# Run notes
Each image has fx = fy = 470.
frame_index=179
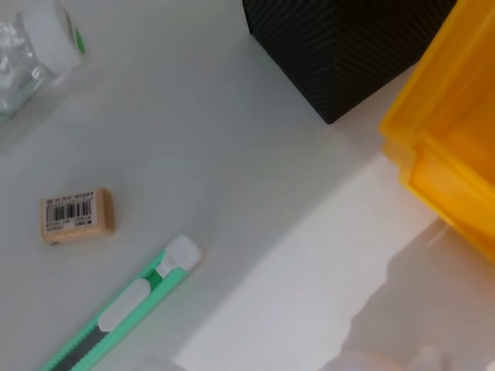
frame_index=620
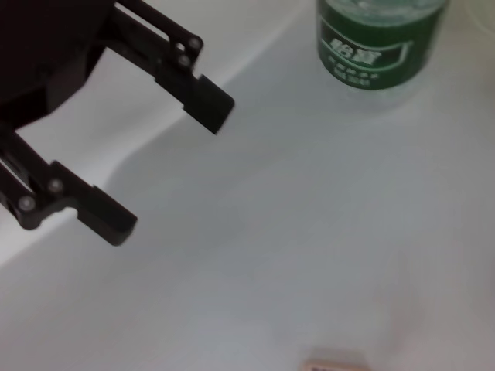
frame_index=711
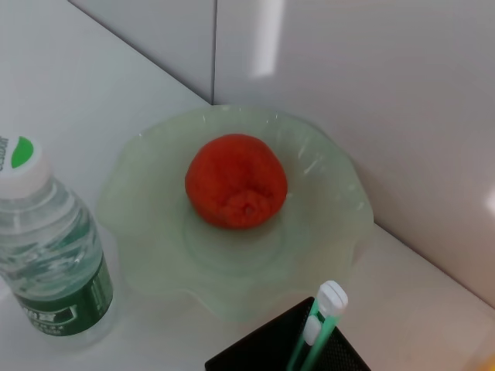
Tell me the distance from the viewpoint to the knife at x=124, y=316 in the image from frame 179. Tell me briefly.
Around 20.9 centimeters.
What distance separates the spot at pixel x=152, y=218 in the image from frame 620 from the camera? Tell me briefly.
Maybe 26.5 centimeters.
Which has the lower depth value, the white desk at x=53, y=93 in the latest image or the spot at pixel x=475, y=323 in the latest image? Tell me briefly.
Closer: the spot at pixel x=475, y=323 in the latest image
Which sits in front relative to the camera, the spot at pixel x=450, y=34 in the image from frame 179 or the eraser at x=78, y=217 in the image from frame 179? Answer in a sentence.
The spot at pixel x=450, y=34 in the image from frame 179 is nearer.
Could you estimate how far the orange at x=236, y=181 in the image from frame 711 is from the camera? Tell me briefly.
Looks like 39.2 centimeters.
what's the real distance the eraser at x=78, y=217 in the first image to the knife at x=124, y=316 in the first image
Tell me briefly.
Roughly 5.2 centimeters.
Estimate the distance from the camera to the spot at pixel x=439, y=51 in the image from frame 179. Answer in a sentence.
It's about 14.4 centimeters away.
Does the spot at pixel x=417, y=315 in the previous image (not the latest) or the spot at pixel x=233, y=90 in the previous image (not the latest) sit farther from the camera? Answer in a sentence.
It would be the spot at pixel x=233, y=90 in the previous image (not the latest).
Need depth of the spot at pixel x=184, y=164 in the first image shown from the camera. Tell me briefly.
23.8 centimeters from the camera.
